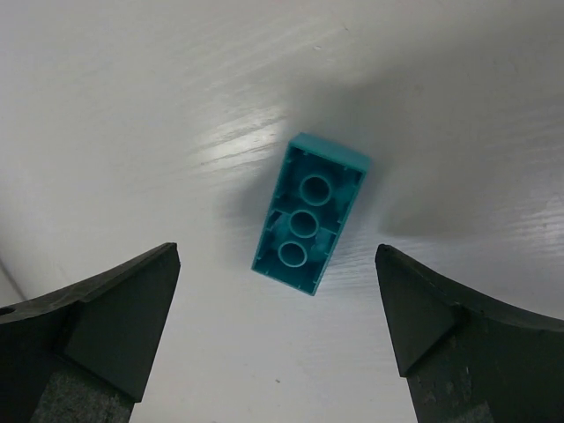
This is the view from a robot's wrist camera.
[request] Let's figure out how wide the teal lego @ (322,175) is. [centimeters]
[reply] 3.2 cm
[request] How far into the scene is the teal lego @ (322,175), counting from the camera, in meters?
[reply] 0.138 m
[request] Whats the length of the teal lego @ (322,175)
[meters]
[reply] 0.067 m
